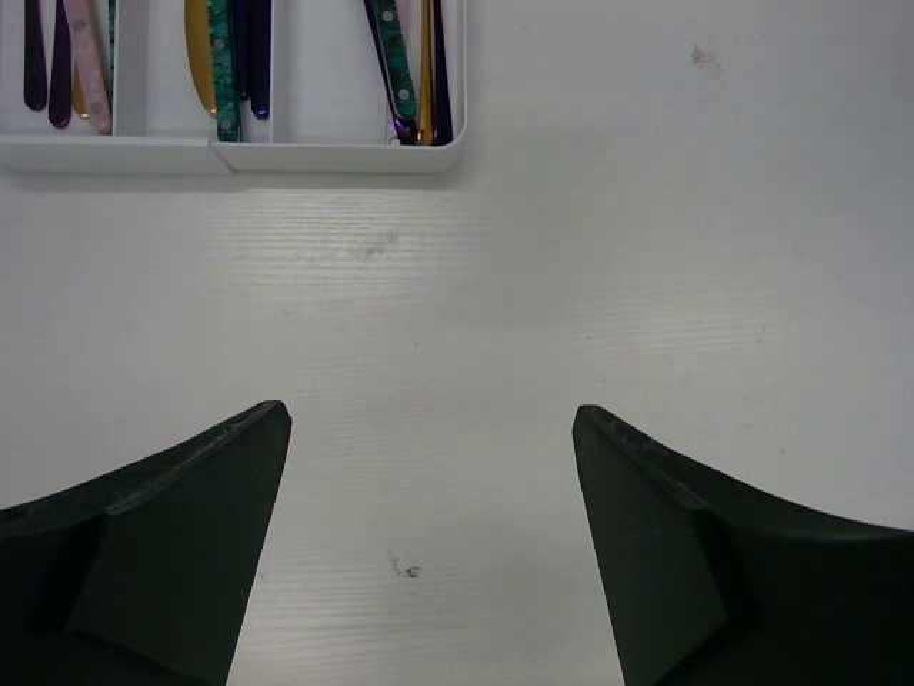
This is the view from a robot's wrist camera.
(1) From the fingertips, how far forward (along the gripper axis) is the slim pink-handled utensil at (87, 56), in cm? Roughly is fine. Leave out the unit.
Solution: 23
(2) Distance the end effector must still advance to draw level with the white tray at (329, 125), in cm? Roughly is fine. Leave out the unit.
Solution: 22
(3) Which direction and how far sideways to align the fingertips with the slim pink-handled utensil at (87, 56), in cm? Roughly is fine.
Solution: left by 19
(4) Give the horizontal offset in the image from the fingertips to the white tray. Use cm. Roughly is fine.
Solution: left by 7
